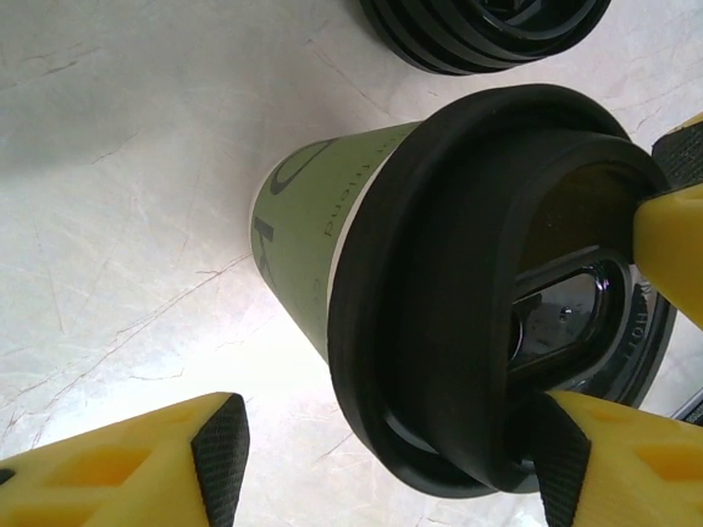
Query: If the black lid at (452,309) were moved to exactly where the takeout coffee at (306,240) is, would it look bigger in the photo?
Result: no
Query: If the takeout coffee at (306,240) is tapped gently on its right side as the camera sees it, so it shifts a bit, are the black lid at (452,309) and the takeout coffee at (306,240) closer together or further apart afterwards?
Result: further apart
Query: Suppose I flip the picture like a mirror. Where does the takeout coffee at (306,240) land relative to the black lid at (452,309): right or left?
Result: right
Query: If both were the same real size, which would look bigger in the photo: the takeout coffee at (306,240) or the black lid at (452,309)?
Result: the black lid
